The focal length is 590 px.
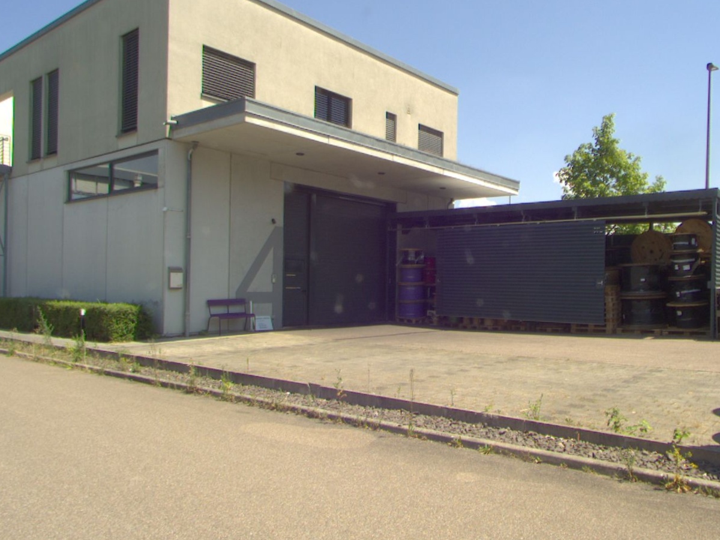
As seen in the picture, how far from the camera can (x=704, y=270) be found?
592 inches

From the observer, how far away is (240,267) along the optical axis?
16532 millimetres

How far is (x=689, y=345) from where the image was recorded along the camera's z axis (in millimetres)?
12721

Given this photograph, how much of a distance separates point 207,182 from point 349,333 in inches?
211

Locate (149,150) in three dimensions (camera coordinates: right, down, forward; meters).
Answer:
(-5.34, -2.93, 15.79)

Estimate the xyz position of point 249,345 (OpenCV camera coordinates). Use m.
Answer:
(-2.44, 1.63, 13.51)

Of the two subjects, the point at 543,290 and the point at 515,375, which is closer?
the point at 515,375

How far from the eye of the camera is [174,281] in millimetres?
15013

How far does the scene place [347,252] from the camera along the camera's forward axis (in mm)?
20091

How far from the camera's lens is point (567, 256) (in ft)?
52.7

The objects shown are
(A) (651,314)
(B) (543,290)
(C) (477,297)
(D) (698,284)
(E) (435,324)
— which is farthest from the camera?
(E) (435,324)

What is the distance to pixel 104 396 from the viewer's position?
341 inches

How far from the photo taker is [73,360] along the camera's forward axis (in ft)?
39.2

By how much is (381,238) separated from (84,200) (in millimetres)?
9423

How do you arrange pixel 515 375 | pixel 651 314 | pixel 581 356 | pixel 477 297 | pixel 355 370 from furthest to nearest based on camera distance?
pixel 477 297
pixel 651 314
pixel 581 356
pixel 355 370
pixel 515 375

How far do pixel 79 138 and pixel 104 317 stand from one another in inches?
264

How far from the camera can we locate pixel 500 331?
17.7 metres

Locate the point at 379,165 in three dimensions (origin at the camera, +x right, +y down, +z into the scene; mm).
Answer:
(597, -2903, 17199)

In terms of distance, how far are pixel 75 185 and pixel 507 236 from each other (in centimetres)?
1336

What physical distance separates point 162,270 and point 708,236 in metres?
14.2

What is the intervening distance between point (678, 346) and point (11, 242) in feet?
71.7

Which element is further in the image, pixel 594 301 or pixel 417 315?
pixel 417 315

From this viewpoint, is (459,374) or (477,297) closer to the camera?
(459,374)
